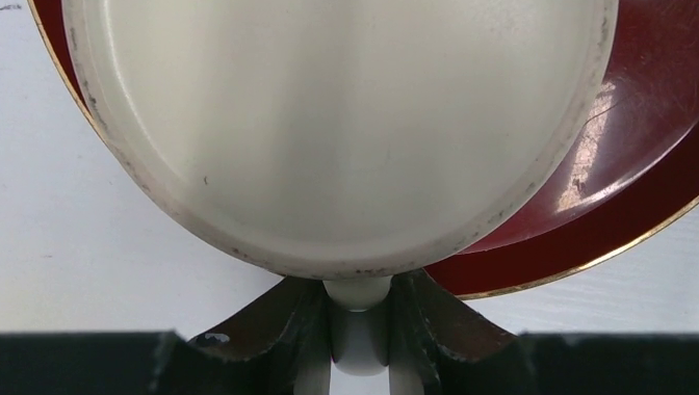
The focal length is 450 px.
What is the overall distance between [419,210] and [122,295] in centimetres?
20.3

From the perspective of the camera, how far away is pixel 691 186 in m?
0.162

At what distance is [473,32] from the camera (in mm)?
75

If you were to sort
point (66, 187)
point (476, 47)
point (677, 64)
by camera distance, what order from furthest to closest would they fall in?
point (66, 187)
point (677, 64)
point (476, 47)

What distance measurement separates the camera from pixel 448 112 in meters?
0.078

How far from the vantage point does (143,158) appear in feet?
0.291

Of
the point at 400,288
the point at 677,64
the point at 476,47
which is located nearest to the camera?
the point at 476,47

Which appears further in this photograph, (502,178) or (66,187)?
(66,187)

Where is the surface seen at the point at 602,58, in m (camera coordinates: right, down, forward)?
(0.043, -0.023, 0.074)

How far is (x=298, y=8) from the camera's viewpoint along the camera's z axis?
79 mm

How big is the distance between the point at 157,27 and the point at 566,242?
166 mm

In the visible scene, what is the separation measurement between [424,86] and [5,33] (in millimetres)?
222

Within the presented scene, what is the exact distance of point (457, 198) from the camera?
81mm

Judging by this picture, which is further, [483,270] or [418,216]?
[483,270]

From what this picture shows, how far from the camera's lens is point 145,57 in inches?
3.33

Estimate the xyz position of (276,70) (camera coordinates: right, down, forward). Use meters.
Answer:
(-0.013, -0.023, 0.082)

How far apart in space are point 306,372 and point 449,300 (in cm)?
3.6

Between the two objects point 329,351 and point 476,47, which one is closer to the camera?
point 476,47

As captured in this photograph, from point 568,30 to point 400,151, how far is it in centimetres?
3.4

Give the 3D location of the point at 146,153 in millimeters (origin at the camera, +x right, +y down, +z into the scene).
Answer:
(-40, -8, 89)

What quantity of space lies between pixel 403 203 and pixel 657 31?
0.153 meters

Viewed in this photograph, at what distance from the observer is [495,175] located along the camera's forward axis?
7.9 cm

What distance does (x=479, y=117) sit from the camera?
78 mm
